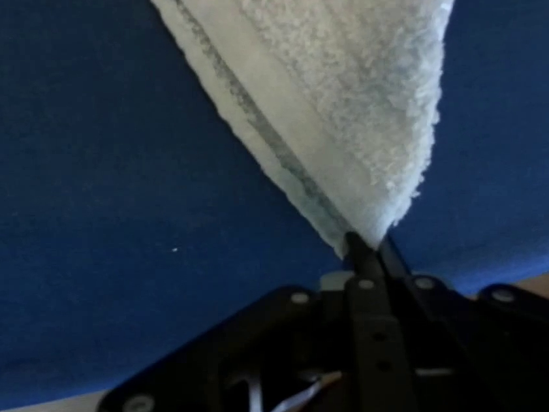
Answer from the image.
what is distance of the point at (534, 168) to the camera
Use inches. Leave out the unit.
6.7

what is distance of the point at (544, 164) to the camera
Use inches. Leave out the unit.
6.6

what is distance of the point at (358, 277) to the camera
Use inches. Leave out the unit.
5.1

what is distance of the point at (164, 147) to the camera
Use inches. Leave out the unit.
6.8

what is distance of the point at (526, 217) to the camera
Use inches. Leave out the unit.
7.0

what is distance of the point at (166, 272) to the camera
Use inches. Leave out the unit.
7.7

